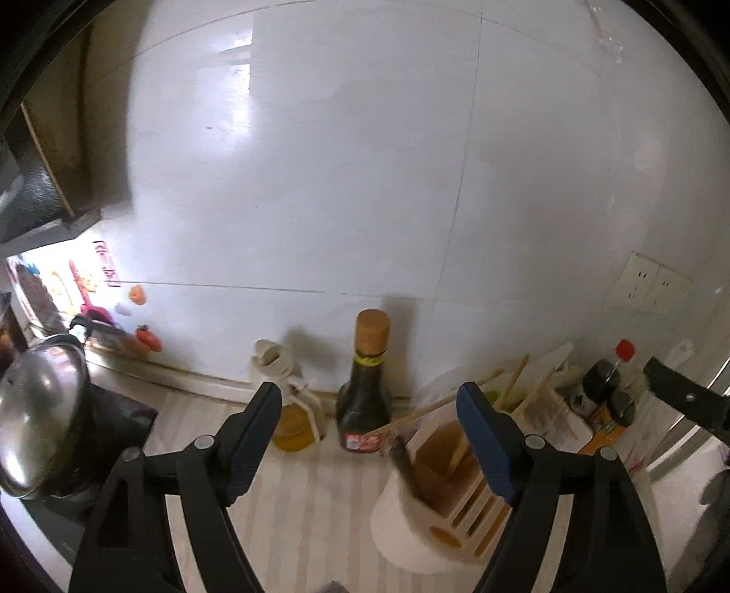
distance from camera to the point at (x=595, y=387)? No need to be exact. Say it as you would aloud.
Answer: twelve inches
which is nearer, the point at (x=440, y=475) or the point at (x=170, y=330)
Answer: the point at (x=440, y=475)
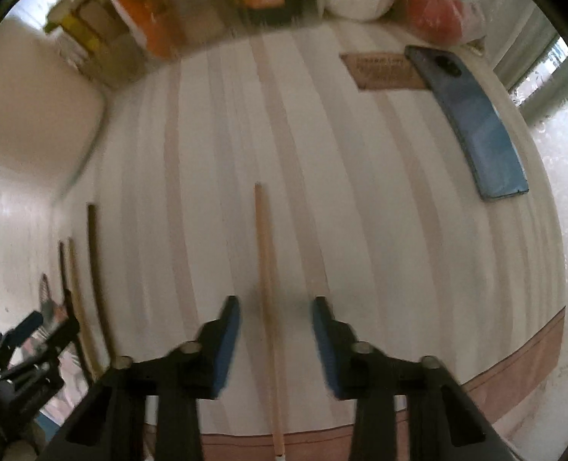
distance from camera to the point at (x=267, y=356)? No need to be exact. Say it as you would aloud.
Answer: five inches
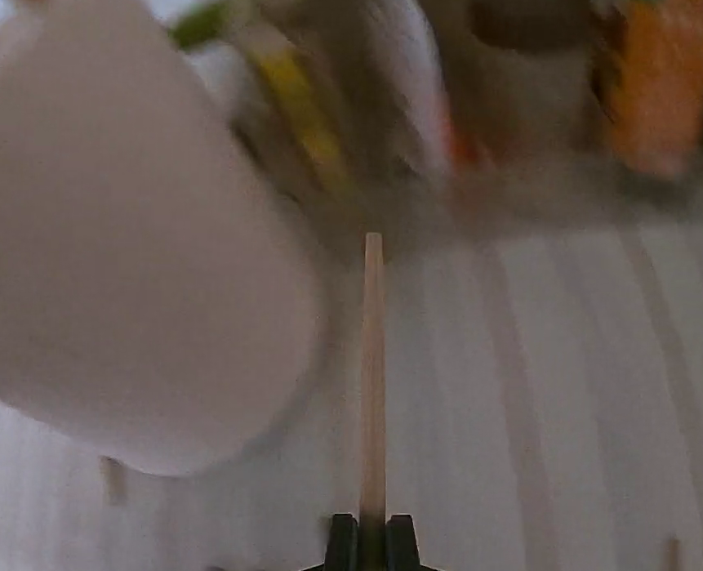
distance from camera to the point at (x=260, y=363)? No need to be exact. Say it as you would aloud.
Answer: nine inches
